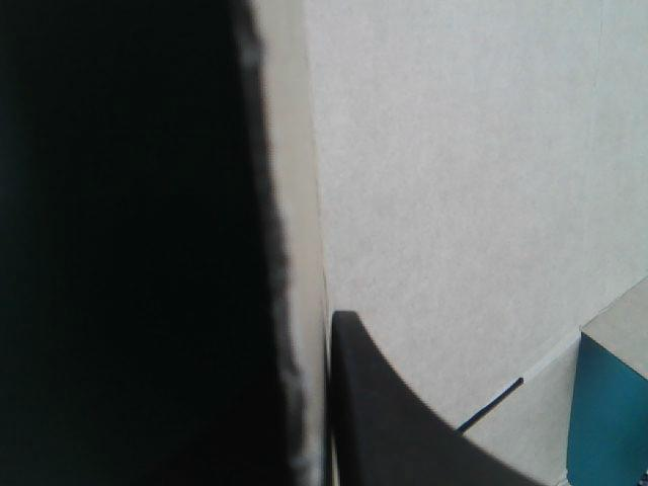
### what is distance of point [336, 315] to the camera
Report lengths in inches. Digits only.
4.5

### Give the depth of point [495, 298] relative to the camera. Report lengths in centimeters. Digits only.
22.1

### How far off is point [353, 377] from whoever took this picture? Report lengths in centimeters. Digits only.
8.7

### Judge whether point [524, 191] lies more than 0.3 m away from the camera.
nope

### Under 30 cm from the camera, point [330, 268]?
yep

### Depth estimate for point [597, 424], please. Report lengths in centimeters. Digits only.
28.7

